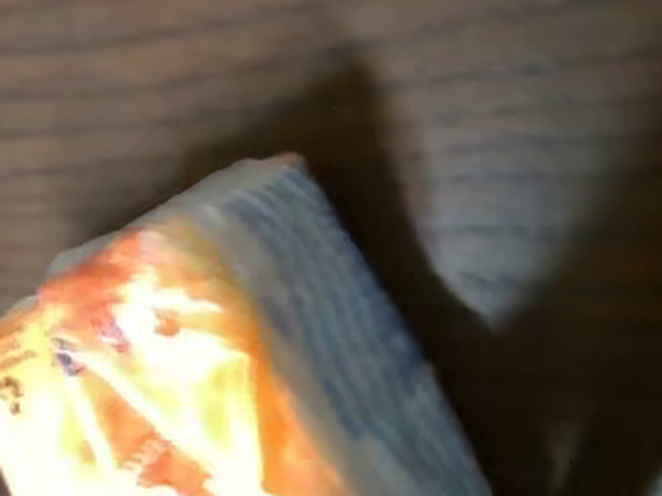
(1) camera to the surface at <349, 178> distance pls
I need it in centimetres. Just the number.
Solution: 9.4
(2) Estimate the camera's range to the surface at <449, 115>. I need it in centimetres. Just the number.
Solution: 8.6
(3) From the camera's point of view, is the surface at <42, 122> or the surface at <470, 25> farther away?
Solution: surface at <42, 122>
